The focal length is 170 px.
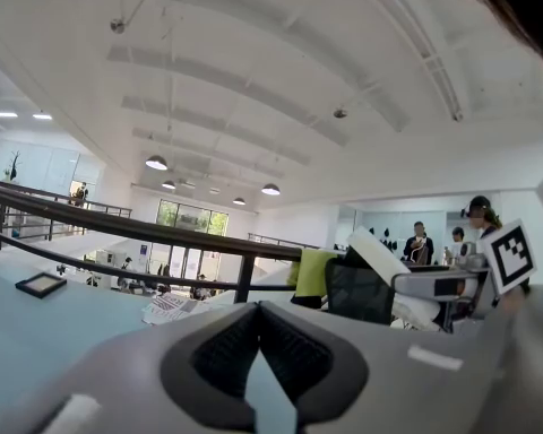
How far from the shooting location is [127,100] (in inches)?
107.47

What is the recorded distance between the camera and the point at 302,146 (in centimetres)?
438.5

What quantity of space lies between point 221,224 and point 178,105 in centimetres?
392.6

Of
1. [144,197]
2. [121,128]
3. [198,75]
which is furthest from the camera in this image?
[144,197]

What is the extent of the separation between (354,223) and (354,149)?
6.735 ft

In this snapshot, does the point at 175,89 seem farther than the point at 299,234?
No

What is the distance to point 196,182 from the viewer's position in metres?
5.635

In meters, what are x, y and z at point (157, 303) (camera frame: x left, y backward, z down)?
(0.336, -0.408, 0.264)

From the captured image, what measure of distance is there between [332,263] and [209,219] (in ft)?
17.638

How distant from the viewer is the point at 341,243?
15.048 feet

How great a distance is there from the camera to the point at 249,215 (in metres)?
6.111

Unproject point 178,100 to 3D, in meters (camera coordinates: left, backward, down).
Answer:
(2.029, -3.032, -2.679)

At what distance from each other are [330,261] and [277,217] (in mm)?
4743

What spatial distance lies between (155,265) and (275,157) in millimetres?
5873

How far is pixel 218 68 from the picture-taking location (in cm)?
231.5

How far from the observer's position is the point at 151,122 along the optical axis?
3.498m

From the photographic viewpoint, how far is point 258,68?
90.44 inches

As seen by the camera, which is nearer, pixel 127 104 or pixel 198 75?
pixel 198 75

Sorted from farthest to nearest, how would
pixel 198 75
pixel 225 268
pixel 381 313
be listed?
1. pixel 225 268
2. pixel 198 75
3. pixel 381 313

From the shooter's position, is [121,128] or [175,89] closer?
[175,89]

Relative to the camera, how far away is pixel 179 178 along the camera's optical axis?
540.8cm

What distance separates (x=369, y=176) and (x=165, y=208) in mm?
6034

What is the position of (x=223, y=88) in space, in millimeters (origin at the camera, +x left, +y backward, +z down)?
(857, -2709, -2471)
